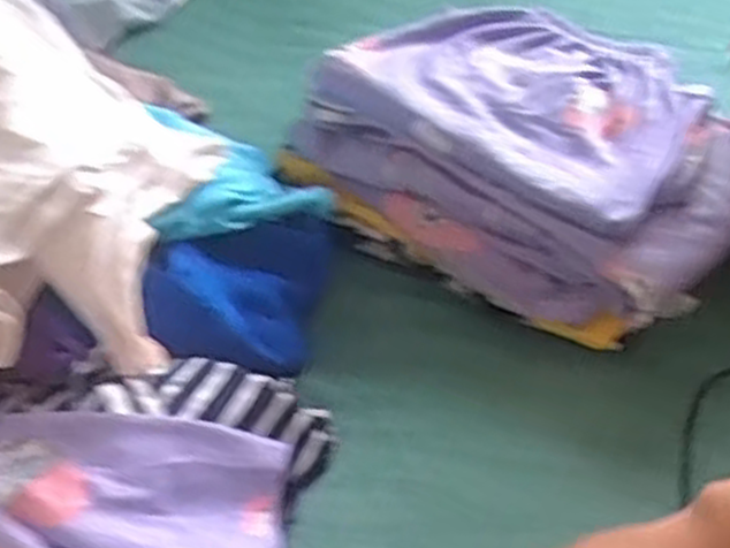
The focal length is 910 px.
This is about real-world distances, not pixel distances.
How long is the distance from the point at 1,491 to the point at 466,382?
303mm

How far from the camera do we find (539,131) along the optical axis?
2.206ft

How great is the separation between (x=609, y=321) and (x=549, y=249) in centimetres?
6.4

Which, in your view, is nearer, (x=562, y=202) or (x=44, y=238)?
(x=44, y=238)

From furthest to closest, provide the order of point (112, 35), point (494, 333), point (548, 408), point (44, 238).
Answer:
1. point (112, 35)
2. point (494, 333)
3. point (548, 408)
4. point (44, 238)

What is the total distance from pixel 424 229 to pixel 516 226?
2.83 inches

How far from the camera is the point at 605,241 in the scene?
602mm

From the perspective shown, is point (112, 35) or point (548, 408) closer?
point (548, 408)

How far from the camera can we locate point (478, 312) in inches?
27.16

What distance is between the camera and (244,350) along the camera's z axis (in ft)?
1.987

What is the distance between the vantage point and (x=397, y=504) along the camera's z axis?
55.3cm

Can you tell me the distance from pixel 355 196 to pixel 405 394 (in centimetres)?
16.6

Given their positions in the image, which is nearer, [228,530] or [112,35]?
[228,530]

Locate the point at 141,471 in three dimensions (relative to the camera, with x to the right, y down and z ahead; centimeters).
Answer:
(-12.0, 10.7, 49.3)

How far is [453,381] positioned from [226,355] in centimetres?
15.6

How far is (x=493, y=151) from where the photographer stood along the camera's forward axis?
64.1cm

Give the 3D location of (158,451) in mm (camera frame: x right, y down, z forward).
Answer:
(-112, 98, 500)

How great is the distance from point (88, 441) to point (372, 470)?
173 millimetres

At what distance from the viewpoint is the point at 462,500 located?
1.822 feet

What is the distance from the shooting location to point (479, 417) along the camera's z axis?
1.962 ft

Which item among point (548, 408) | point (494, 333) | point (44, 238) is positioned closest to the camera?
point (44, 238)

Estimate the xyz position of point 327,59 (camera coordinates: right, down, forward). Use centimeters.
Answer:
(-2.6, -15.7, 70.7)

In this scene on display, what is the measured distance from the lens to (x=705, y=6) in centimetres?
105.5
